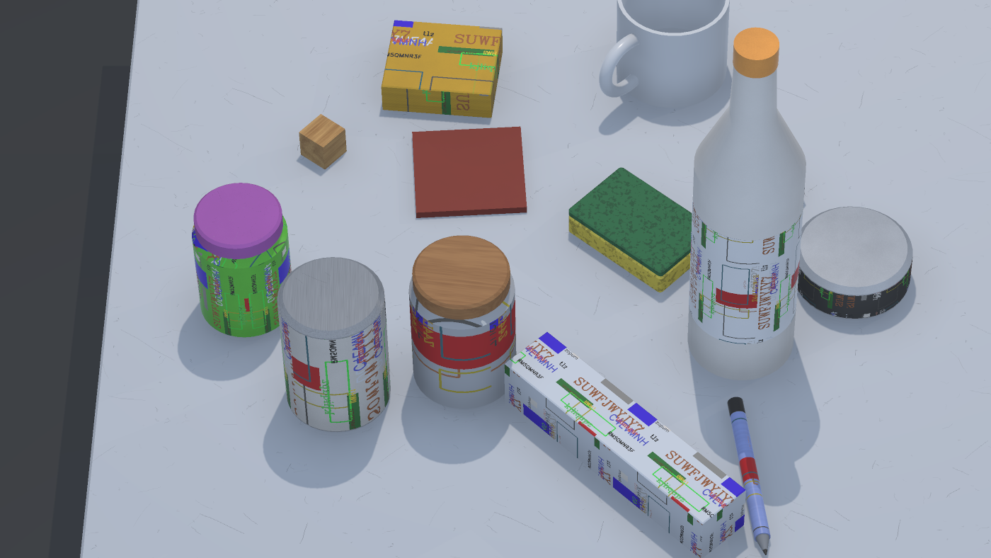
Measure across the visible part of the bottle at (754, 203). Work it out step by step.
Actual size ≈ 7.5 cm
Opposite edges: (692, 201), (802, 206)
Size in the image = √((802 − 692)² + (206 − 201)²) = 110 px
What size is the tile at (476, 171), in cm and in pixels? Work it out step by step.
Actual size ≈ 8.2 cm
Opposite edges: (414, 175), (523, 169)
Size in the image = √((523 − 414)² + (175 − 169)²) = 109 px
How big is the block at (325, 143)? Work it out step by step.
Actual size ≈ 3.6 cm
Opposite edges: (302, 129), (342, 153)
Size in the image = √((342 − 302)² + (153 − 129)²) = 47 px
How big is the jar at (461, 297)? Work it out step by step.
Actual size ≈ 12.6 cm
Opposite edges: (460, 235), (464, 408)
Size in the image = √((464 − 460)² + (408 − 235)²) = 173 px
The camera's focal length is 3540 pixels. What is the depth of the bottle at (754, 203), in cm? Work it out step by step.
Distance = focal length × actual size ÷ size in the image = 3540 × 7.5 ÷ 110 = 241.4 cm
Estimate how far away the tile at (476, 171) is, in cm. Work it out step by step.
Distance = focal length × actual size ÷ size in the image = 3540 × 8.2 ÷ 109 = 266.3 cm
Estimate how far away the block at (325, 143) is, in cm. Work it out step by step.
Distance = focal length × actual size ÷ size in the image = 3540 × 3.6 ÷ 47 = 271.1 cm
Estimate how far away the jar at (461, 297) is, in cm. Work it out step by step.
Distance = focal length × actual size ÷ size in the image = 3540 × 12.6 ÷ 173 = 257.8 cm
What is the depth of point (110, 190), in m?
3.74
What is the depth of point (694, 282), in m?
2.47
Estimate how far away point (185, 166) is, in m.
2.66
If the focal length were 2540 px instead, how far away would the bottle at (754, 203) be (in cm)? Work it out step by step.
Distance = focal length × actual size ÷ size in the image = 2540 × 7.5 ÷ 110 = 173.2 cm
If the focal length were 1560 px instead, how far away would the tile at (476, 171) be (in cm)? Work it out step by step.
Distance = focal length × actual size ÷ size in the image = 1560 × 8.2 ÷ 109 = 117.4 cm
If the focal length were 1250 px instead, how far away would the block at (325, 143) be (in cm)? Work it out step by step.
Distance = focal length × actual size ÷ size in the image = 1250 × 3.6 ÷ 47 = 95.7 cm
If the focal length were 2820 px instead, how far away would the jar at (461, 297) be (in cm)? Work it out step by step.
Distance = focal length × actual size ÷ size in the image = 2820 × 12.6 ÷ 173 = 205.4 cm
